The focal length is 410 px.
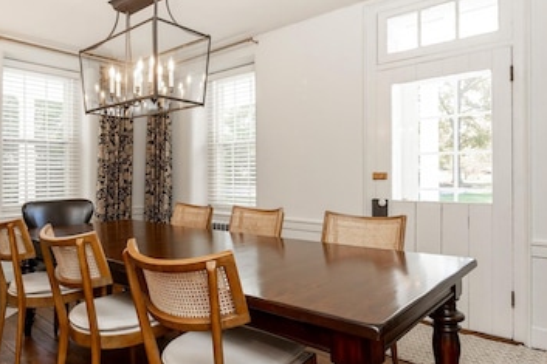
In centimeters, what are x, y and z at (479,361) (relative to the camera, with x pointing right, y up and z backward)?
(118, -105, -262)

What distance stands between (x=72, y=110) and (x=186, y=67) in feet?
4.70

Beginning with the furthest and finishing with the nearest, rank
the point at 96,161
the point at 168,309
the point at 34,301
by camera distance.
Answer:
the point at 96,161, the point at 34,301, the point at 168,309

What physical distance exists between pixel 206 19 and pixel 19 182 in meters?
2.58

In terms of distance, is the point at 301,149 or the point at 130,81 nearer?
the point at 130,81

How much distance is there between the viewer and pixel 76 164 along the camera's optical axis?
4.55 meters

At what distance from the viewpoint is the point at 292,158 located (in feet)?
12.9

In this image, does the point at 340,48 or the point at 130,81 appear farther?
the point at 340,48

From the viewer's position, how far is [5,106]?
3.89 metres

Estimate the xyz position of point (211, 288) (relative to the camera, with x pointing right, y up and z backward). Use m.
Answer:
(-0.19, -0.31, -1.19)

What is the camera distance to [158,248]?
208cm

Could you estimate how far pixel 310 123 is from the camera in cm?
380

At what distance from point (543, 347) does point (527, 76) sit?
172 centimetres

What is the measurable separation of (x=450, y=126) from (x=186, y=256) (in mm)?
2259

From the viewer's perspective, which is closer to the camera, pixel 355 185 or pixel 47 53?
pixel 355 185

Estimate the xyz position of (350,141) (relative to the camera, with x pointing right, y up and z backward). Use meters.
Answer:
(0.62, 0.34, -3.57)

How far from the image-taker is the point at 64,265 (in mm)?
1738

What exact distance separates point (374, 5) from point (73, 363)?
3379 mm

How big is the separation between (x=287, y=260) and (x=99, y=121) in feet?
11.8

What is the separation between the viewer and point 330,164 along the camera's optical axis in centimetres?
369

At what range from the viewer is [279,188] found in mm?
4008

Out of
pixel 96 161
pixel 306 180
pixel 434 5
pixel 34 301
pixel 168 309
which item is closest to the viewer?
pixel 168 309

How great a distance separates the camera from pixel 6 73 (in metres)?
3.90
